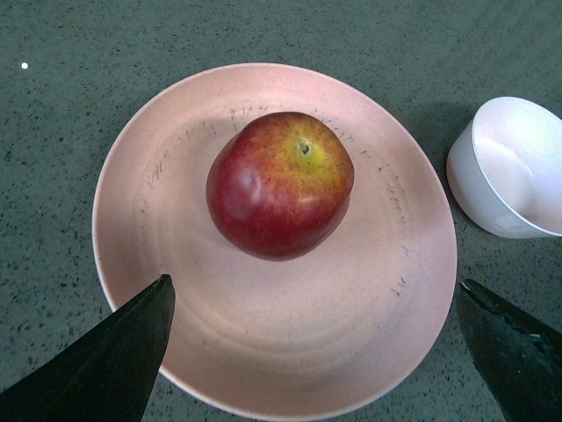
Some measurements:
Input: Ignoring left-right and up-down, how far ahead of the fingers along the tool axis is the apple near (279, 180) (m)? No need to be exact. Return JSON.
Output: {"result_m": 0.07}
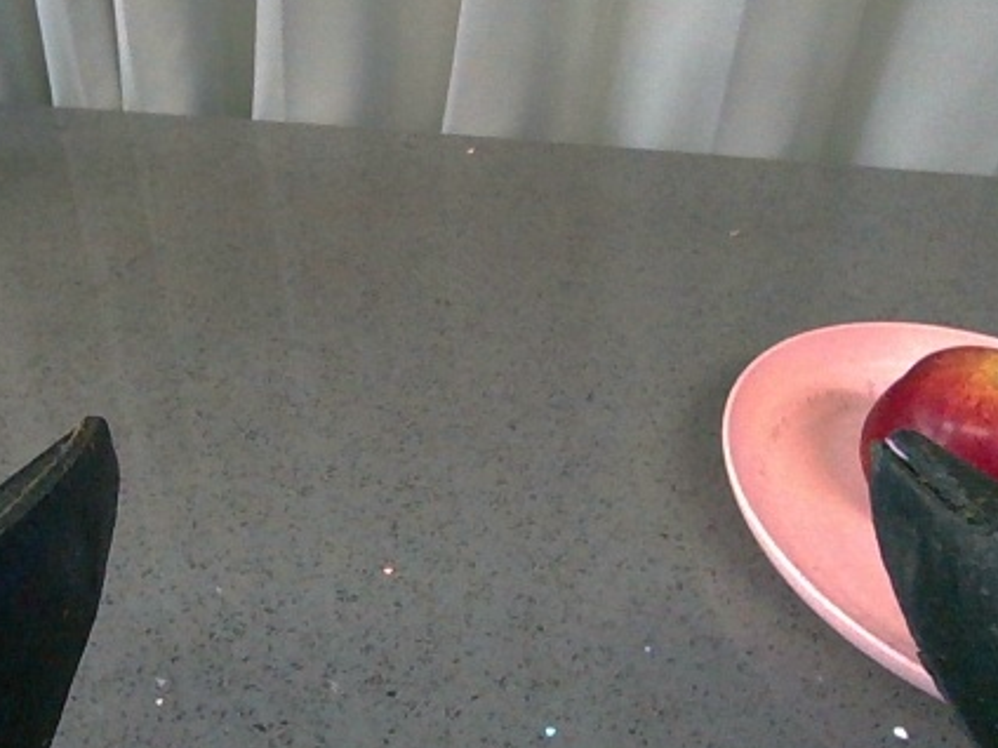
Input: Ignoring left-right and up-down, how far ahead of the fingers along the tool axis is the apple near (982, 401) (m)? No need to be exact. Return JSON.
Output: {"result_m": 0.21}
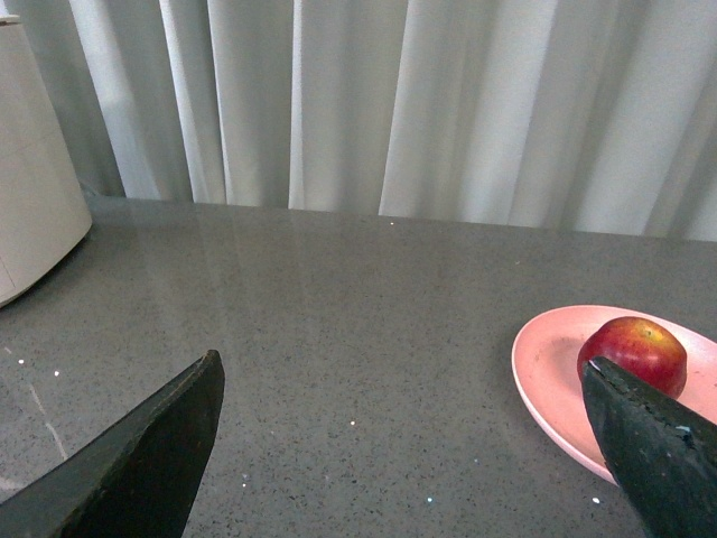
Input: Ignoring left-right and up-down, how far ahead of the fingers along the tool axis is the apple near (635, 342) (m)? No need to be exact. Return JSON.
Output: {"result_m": 0.22}
